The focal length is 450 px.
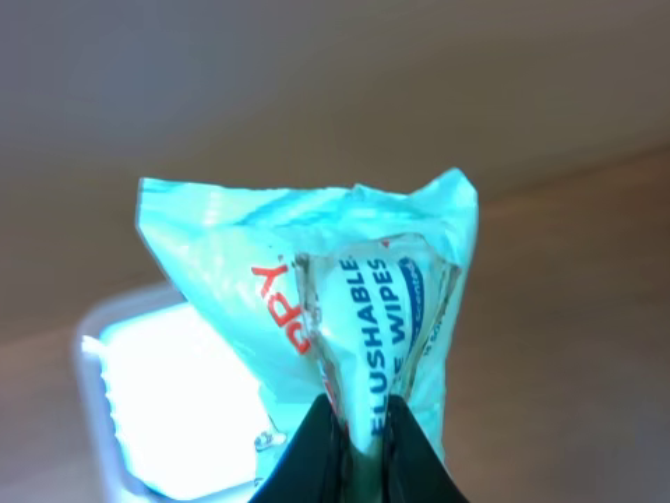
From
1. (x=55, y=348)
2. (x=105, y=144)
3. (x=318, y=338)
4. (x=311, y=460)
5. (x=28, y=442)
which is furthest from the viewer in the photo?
(x=55, y=348)

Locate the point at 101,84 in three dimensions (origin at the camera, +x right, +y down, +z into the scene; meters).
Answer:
(-0.097, -0.070, 0.194)

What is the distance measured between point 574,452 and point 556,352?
0.195 feet

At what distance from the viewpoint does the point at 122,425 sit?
0.953 ft

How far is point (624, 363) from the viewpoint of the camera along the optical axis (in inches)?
10.91

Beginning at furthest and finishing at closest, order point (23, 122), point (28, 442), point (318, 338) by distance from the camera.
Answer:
point (28, 442) > point (23, 122) > point (318, 338)

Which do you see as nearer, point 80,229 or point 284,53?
point 284,53

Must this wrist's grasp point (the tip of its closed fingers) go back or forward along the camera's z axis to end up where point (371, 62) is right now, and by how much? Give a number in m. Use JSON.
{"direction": "forward", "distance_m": 0.123}

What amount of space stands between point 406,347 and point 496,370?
22.3 centimetres

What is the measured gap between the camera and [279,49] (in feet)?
0.657

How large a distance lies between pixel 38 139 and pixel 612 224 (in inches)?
14.21

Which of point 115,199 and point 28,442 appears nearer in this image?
point 115,199

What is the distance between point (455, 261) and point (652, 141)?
1.129 ft

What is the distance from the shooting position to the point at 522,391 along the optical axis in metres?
0.276

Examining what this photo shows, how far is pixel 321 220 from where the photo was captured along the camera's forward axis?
104mm

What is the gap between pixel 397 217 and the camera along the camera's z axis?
0.347 ft

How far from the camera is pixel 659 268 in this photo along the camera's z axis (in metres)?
0.305

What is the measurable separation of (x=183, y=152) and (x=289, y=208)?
0.506 feet

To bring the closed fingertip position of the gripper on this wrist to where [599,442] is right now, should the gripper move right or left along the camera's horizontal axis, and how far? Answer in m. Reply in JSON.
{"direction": "right", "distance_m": 0.151}

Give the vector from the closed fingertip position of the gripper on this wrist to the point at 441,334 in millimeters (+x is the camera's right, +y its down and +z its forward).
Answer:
(18, -16, 6)

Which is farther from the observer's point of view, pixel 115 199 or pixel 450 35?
pixel 115 199

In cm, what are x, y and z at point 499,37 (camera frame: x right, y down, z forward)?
(8.3, -10.9, 22.3)

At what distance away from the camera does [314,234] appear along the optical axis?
10.0 cm

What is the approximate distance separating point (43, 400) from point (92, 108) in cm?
20.7

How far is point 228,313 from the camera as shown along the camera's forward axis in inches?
3.81

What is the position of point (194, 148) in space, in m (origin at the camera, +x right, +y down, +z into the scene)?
(-0.071, -0.053, 0.236)

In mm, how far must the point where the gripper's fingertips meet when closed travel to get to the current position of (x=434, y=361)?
20
